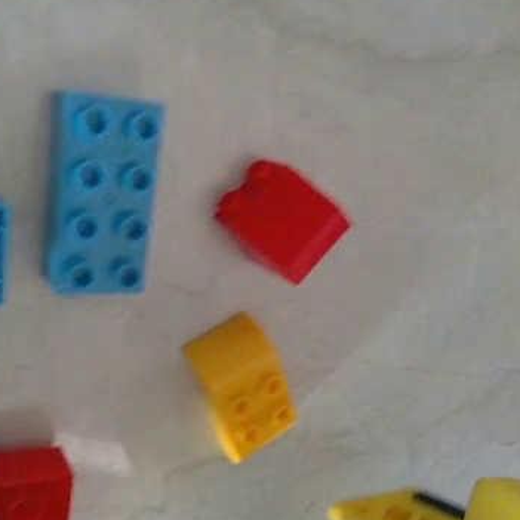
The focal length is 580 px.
To drag the smooth red block @ (286, 224) away from the studs-up blue brick @ (105, 142), should I pull it leftward in the picture?
No
If this photo were placed immediately to the right of another photo, would the studs-up blue brick @ (105, 142) be closer to the join than to this photo's outer edge?
Yes
